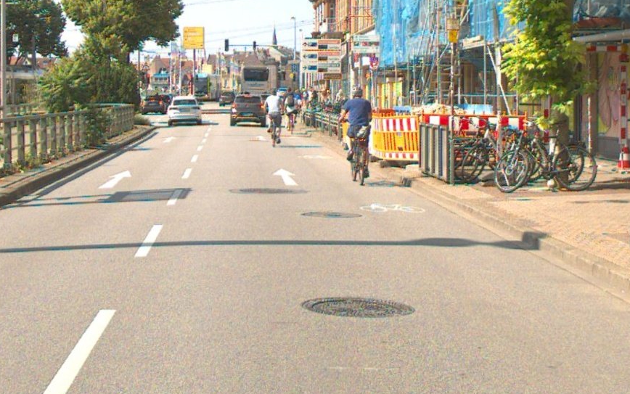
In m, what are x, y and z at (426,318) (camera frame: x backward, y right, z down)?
(-8.46, 0.79, 0.82)

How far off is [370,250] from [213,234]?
6.73 ft

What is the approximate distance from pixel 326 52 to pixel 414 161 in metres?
37.4

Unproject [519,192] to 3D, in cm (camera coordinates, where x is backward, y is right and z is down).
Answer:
(-1813, 313, -7)

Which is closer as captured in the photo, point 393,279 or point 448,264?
point 393,279

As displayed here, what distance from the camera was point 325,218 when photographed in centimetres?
1536

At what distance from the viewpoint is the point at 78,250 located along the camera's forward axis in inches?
480

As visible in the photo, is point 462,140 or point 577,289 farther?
point 462,140

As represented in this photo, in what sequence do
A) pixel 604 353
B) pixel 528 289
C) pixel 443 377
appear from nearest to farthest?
pixel 443 377 → pixel 604 353 → pixel 528 289

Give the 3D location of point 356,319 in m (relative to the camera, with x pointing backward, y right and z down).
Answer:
(-8.37, 0.29, 0.82)

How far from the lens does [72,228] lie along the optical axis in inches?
568

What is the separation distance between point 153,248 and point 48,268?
154 centimetres

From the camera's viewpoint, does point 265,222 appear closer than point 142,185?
Yes

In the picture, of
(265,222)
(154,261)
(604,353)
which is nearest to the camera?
(604,353)

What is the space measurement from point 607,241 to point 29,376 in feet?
23.8

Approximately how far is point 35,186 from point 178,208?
6.10 meters

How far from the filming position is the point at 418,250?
40.4ft

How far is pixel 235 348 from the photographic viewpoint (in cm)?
728

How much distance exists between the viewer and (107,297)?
9.20 m

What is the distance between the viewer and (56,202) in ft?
61.5

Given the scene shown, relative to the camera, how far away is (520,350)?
762cm

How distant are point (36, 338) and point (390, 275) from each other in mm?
3825

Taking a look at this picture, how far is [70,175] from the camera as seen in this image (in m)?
25.3
